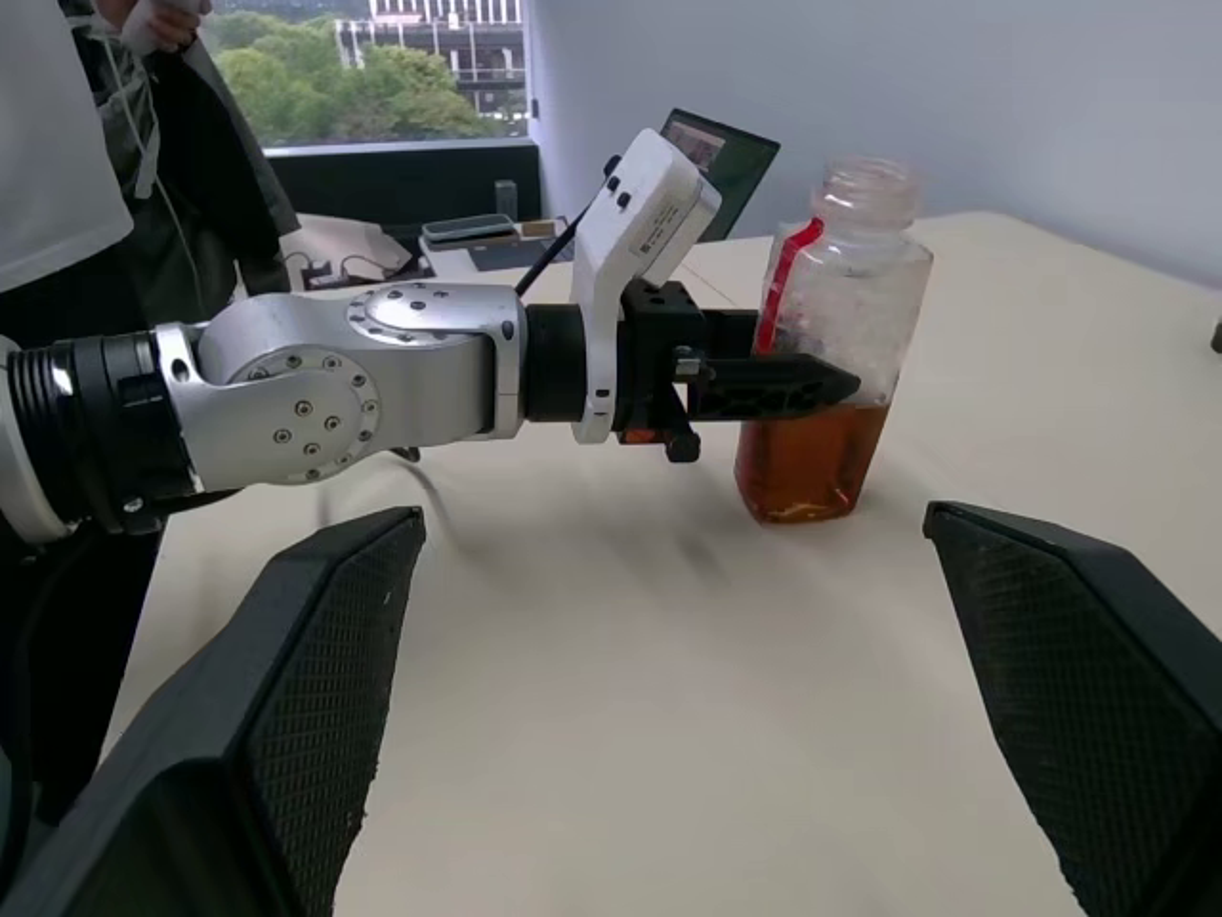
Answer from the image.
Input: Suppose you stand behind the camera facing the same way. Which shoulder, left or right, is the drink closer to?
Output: Right
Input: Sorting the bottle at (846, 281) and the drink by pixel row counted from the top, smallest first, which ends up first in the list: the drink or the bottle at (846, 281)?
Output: The bottle
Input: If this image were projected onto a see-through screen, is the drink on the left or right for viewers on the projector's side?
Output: Right
